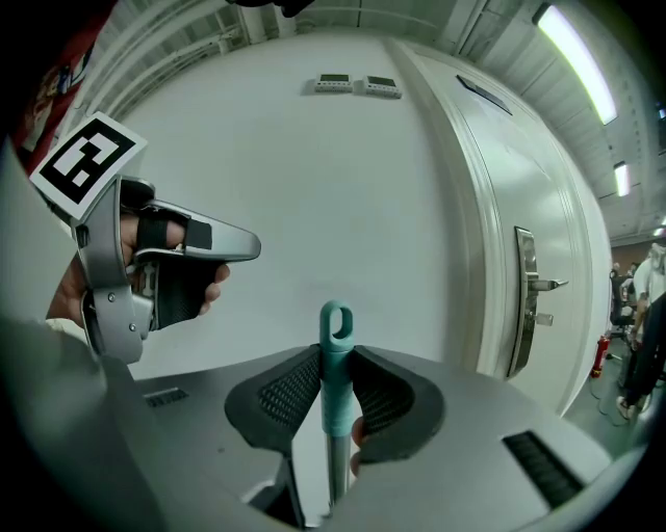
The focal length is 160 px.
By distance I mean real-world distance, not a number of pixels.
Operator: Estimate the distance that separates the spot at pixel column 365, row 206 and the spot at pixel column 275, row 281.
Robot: My estimate is 16.7 centimeters.
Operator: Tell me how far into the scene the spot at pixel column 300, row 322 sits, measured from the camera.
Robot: 20.3 centimeters or so.
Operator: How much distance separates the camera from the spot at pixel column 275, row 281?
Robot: Approximately 20.7 centimeters.
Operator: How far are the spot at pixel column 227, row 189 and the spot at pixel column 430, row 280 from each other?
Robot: Somewhere around 35.4 centimeters.
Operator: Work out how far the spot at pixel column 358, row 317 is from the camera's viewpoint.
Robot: Its depth is about 20.5 centimeters.
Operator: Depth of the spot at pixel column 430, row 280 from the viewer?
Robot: 21.4 centimeters from the camera.
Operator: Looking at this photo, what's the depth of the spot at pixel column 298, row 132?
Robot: The depth is 23.0 centimeters.
